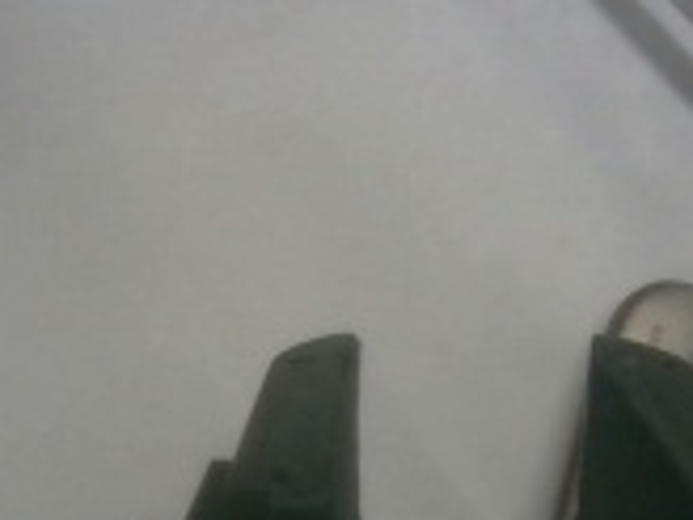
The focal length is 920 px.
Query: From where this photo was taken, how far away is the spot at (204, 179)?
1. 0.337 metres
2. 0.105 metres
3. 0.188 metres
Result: 3
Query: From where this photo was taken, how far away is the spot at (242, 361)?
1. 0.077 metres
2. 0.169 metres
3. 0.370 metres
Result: 2
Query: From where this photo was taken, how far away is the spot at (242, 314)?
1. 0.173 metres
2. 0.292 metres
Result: 1
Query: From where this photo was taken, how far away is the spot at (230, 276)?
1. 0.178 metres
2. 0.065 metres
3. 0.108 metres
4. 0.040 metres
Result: 1
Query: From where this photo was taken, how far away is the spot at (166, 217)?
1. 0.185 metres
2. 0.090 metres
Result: 1
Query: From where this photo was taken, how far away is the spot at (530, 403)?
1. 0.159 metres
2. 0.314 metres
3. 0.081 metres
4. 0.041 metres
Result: 1
